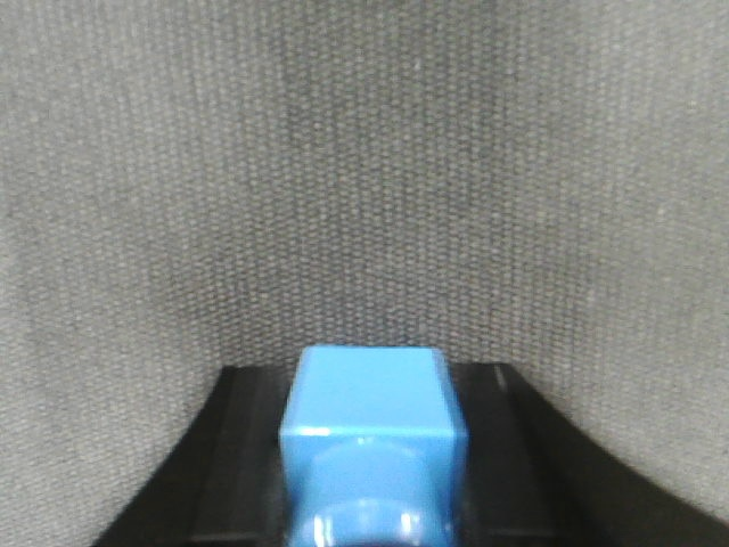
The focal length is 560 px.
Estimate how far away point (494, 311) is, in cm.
13.7
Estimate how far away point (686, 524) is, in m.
0.064
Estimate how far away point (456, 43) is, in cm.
12.4
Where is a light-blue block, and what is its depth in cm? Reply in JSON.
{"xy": [373, 433], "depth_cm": 8.2}
